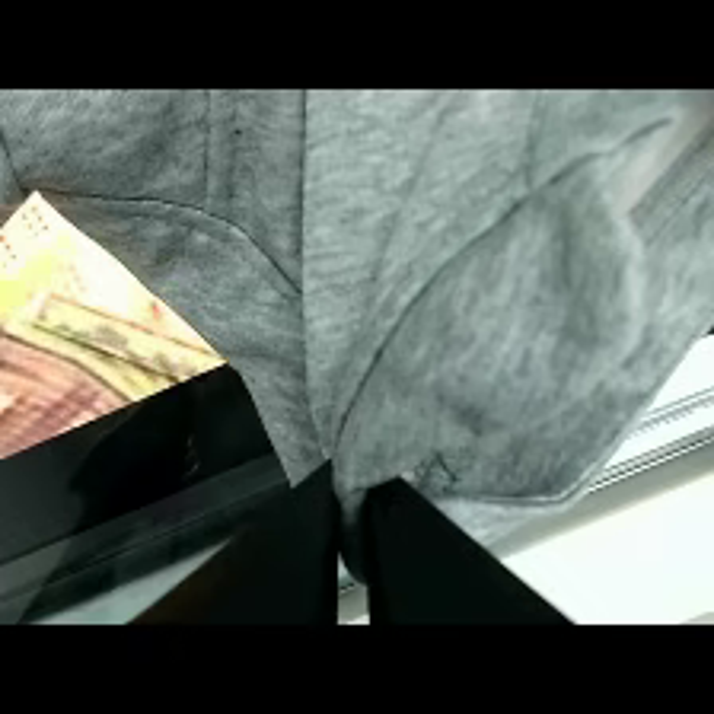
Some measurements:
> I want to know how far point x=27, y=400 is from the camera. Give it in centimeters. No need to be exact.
24
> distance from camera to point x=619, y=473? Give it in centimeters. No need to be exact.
26
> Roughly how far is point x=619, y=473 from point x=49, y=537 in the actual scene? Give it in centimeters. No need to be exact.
20
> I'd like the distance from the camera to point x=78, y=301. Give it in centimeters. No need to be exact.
23
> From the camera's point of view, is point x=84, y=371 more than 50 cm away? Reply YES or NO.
NO.
